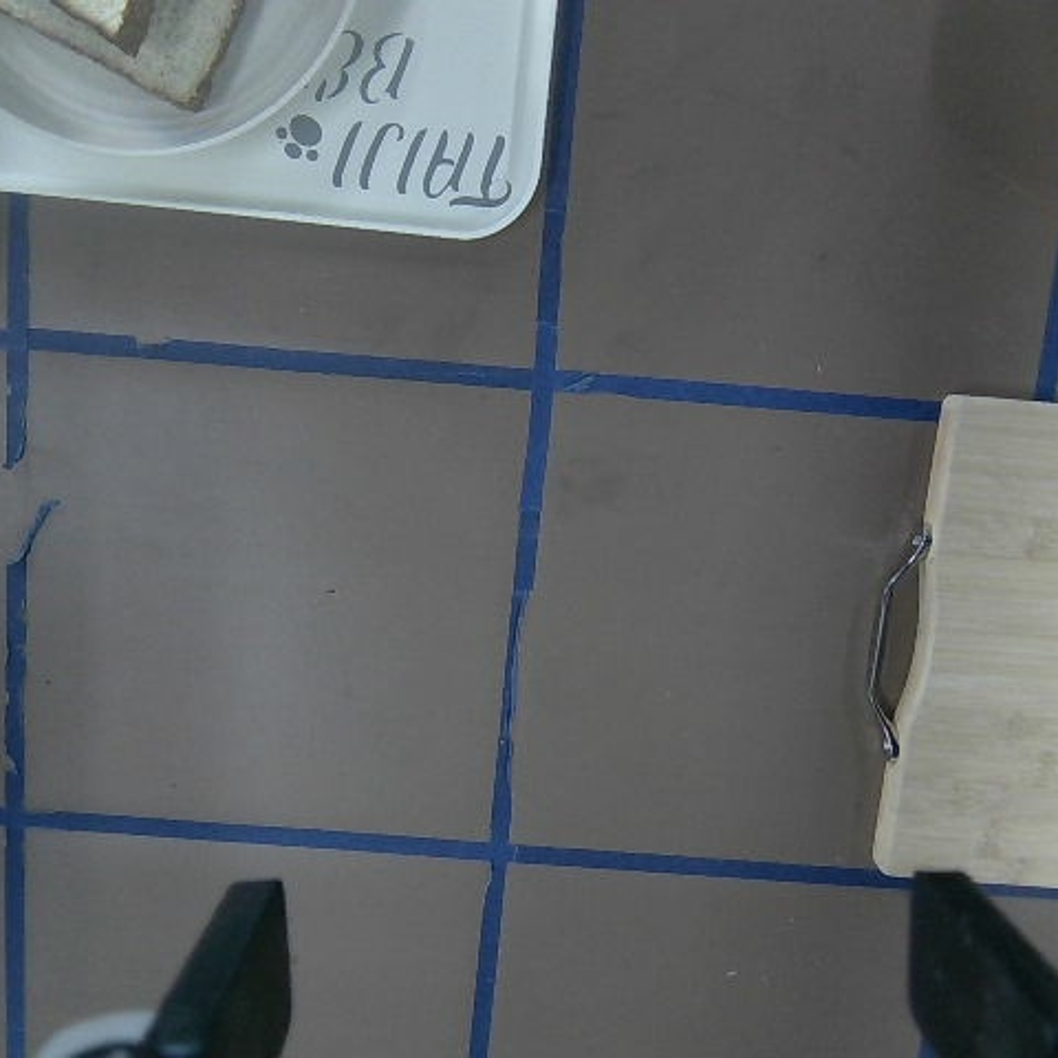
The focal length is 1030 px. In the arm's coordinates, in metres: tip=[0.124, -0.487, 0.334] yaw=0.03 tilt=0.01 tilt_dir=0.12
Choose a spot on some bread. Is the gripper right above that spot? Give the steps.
Bread: pixel (175, 60)
Going straight down, the gripper lands at: (535, 573)
Error right in the image ~ -0.146 m
Error up in the image ~ 0.226 m
Image right, in the arm's axes = (cos(yaw), sin(yaw)) = (cos(0.03), sin(0.03)) = (1.000, 0.030)
Image up, in the arm's axes = (-sin(yaw), cos(yaw)) = (-0.030, 1.000)
Move = error right * image right + error up * image up = -0.146 * (1.000, 0.030) + 0.226 * (-0.030, 1.000) = (-0.153, 0.222) m
New position = tip + move = (0.124, -0.487) + (-0.153, 0.222) = (-0.029, -0.265) m
Distance to move = sqrt((-0.153)**2 + 0.222**2) = 0.270 m
Lined up (within 0.02 m)? 0.270 >= 0.02, so no
